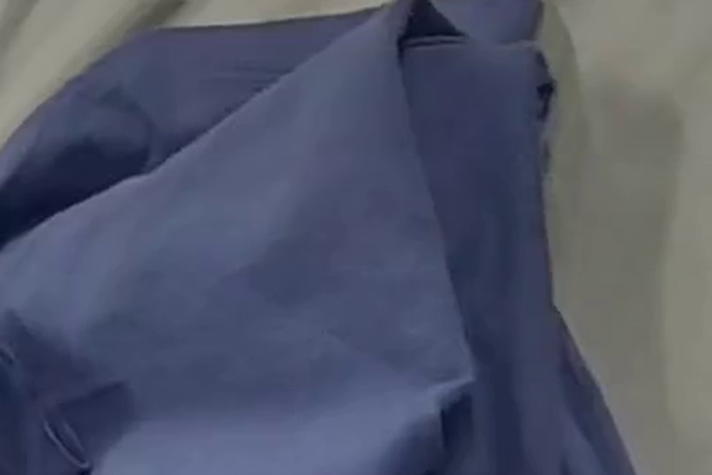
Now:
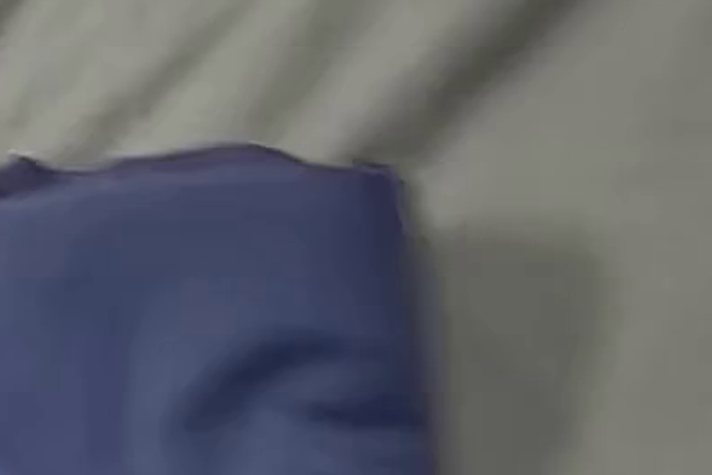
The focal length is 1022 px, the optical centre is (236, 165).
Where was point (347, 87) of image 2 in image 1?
out of view
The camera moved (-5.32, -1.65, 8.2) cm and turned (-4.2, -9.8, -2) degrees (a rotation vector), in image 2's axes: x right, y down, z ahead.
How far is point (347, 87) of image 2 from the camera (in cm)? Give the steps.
Match in image 1: out of view, so can't triangulate
Depth ~ 26.0 cm
